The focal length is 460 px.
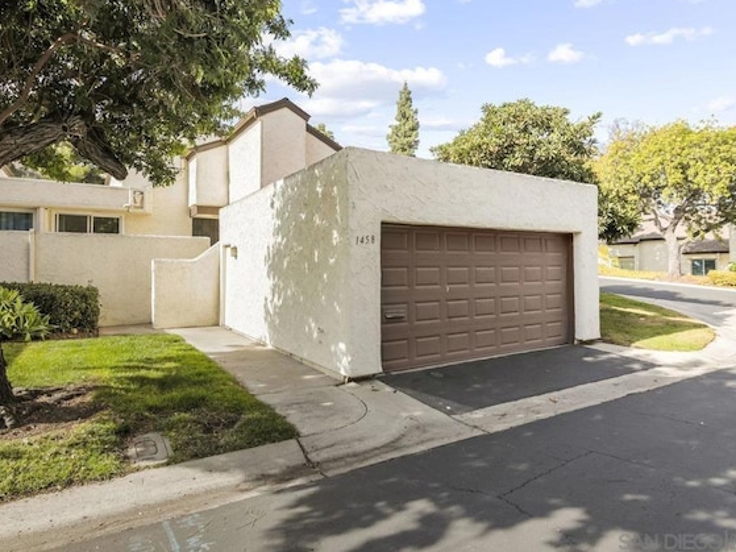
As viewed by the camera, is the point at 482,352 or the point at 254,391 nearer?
the point at 254,391

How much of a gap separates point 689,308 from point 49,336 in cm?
1909

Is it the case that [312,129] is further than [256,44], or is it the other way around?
[312,129]

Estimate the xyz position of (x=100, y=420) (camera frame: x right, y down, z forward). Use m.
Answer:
(-2.90, 1.57, 4.87)

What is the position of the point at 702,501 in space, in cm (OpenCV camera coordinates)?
(251, 169, 350)

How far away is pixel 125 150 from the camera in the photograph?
7.31 metres

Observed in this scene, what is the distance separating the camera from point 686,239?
29989mm

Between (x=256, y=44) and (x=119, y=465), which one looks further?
(x=256, y=44)

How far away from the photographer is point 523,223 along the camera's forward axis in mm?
8954

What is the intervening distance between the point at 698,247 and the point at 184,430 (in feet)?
134

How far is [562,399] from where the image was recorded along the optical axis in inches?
249

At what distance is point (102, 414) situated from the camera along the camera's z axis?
16.6 ft

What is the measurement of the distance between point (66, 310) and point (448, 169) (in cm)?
904

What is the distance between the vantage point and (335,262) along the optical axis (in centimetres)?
717

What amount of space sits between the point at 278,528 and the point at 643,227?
42.1 m

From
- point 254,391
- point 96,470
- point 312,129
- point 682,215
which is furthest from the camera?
point 682,215

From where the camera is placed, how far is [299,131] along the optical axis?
1714cm

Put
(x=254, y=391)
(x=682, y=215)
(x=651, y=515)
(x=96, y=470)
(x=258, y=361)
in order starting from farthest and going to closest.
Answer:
(x=682, y=215) → (x=258, y=361) → (x=254, y=391) → (x=96, y=470) → (x=651, y=515)

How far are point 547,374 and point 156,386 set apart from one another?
19.7ft

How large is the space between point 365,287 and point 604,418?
3.56 m

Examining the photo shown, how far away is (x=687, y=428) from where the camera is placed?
16.8ft

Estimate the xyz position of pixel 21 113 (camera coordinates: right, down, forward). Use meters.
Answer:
(-5.26, -2.46, 6.79)

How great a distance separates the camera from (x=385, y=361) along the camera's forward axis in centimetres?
746
